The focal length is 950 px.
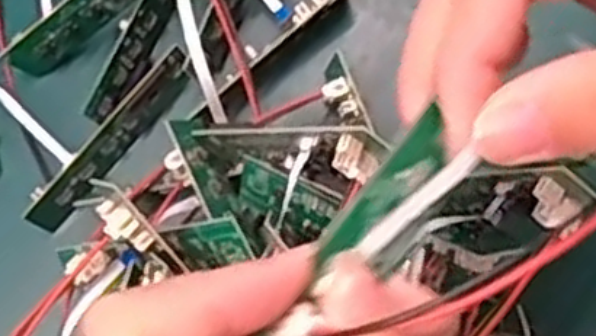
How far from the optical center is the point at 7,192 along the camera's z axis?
14.61 inches

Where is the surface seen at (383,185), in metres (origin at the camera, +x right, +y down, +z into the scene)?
(0.018, 0.004, 0.201)

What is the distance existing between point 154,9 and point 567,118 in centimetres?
21.4

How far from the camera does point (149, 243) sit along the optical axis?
0.967ft

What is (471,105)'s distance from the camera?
194 millimetres

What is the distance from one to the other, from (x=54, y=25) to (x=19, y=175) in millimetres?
63

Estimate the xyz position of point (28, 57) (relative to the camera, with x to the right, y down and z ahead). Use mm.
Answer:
(-104, -43, 364)

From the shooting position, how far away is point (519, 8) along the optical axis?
0.610 feet

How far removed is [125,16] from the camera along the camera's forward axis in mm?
358

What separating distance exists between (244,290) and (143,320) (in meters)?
0.02

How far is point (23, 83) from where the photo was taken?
37.7 centimetres

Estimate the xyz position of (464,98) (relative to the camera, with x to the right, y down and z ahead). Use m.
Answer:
(0.034, -0.014, 0.194)

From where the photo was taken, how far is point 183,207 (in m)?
0.34

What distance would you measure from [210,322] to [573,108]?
0.256 ft

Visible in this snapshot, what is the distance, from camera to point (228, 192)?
0.33 meters

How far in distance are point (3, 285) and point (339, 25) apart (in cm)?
16.5

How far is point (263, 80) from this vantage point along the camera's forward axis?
369mm
